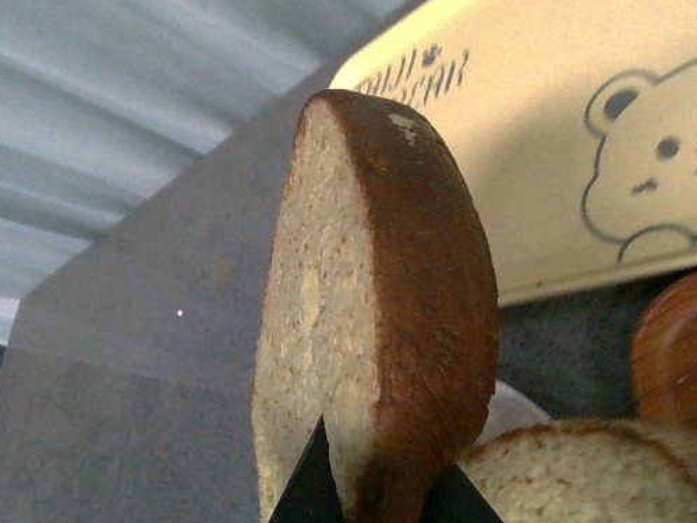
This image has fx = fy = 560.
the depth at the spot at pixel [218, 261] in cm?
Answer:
51.0 cm
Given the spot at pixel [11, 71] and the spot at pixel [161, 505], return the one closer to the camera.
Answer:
the spot at pixel [161, 505]
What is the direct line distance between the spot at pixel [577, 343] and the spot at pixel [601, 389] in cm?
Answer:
2.2 cm
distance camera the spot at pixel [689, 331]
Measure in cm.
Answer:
19.7 cm
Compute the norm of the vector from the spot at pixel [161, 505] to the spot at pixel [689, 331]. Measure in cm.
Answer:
41.5 cm
